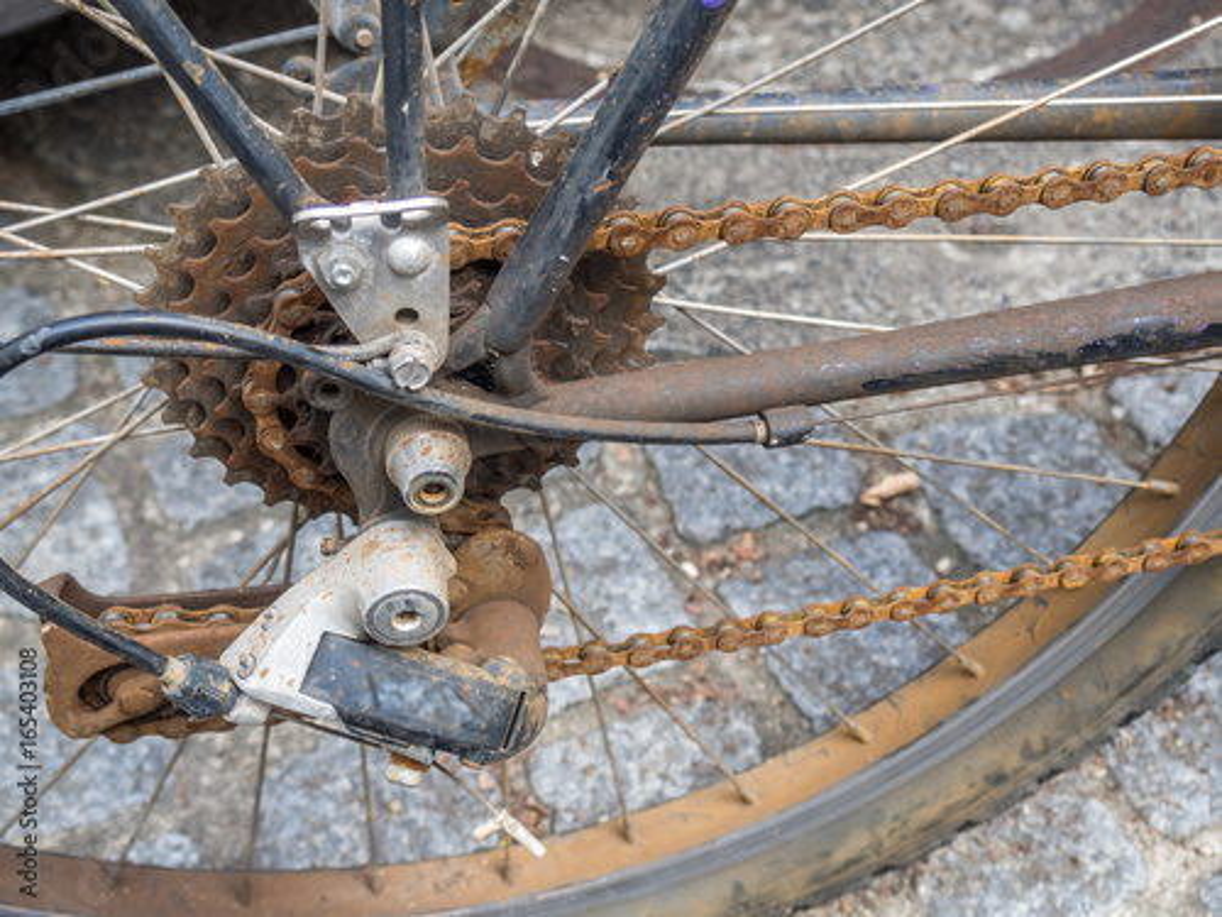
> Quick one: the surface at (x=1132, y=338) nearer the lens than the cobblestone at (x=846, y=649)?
yes
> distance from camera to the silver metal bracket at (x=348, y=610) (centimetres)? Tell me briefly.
The camera is separated from the silver metal bracket at (x=348, y=610) by 45.8cm.
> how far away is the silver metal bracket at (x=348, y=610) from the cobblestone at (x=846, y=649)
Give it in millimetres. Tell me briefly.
Going straight from the cobblestone at (x=846, y=649) to the silver metal bracket at (x=348, y=610) covers 246mm.
